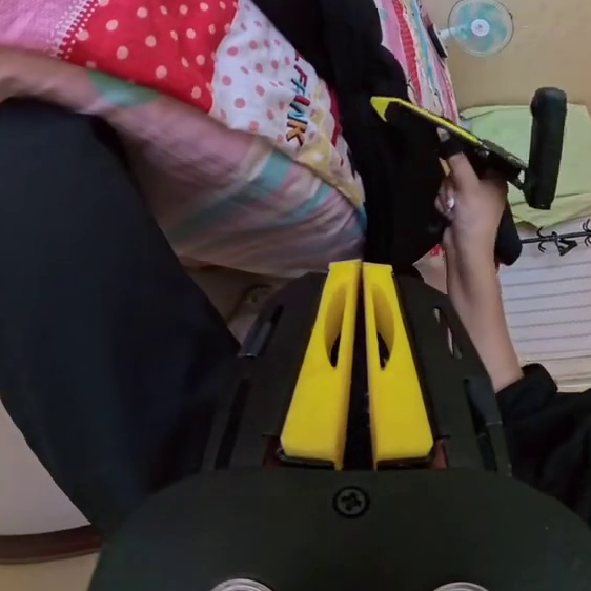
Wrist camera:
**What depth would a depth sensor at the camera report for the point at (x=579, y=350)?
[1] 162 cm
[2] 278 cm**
1

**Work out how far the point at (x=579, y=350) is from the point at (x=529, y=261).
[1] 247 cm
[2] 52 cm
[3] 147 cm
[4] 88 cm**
4

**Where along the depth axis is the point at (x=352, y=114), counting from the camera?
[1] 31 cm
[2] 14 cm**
1

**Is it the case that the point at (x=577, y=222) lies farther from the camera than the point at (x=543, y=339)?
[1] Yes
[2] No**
2

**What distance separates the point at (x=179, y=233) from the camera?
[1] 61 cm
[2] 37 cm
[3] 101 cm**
2

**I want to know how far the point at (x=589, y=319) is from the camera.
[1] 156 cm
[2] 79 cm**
1

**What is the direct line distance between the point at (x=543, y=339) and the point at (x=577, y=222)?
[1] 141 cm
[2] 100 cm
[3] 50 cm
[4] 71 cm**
2

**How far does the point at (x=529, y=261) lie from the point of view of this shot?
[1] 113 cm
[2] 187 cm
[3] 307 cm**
2

